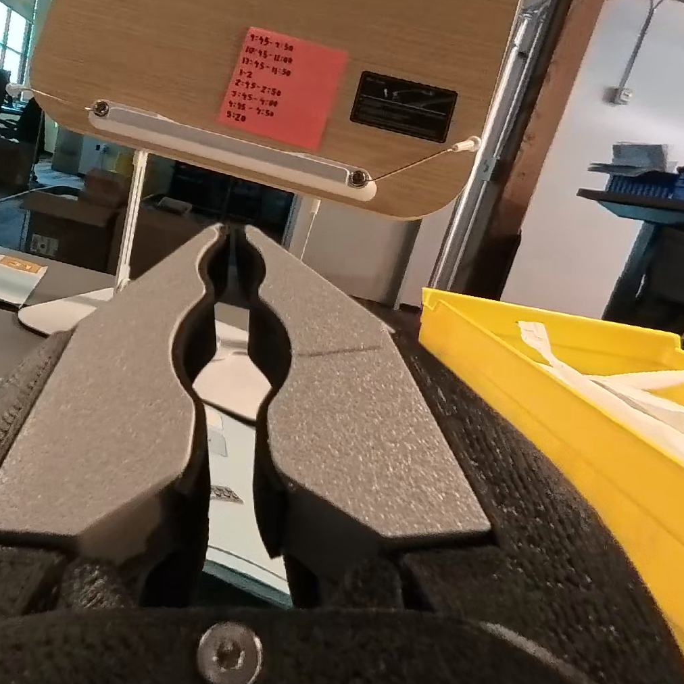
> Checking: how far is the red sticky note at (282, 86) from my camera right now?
Roughly 38.0 centimeters.
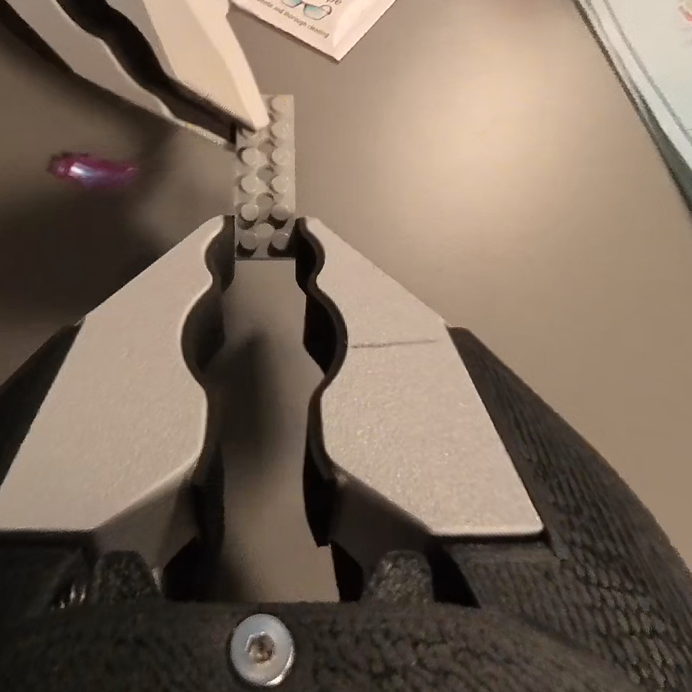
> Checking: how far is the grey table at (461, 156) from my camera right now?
Roughly 19.8 centimeters.
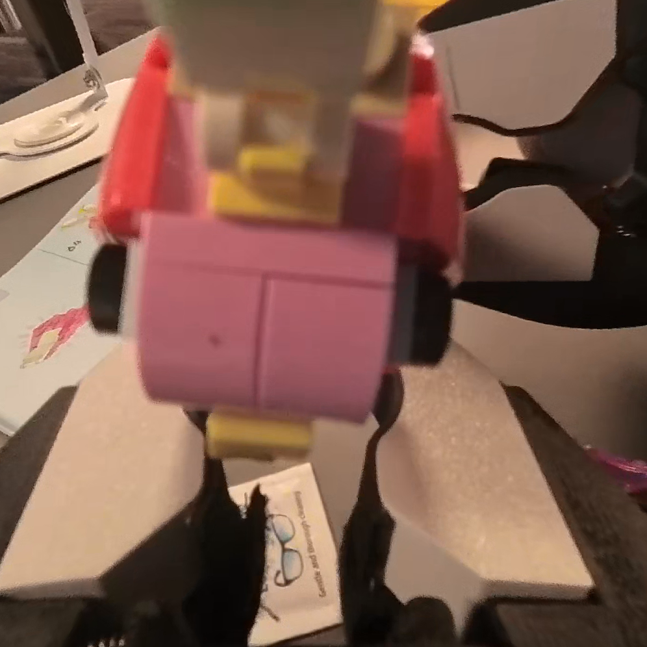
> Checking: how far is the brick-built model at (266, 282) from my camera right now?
Roughly 5.4 centimeters.
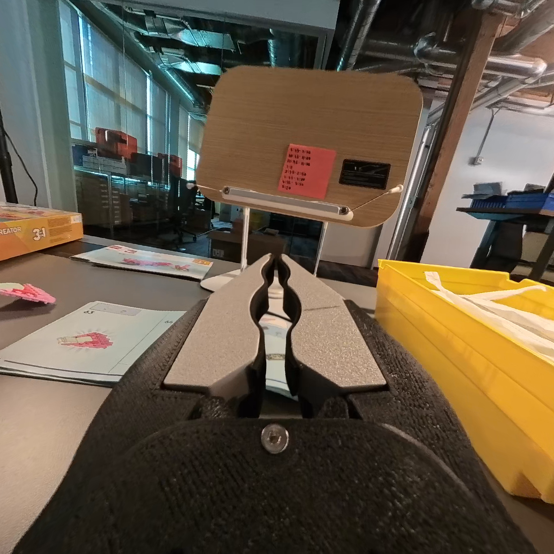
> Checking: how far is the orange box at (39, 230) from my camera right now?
Roughly 43.0 centimeters.
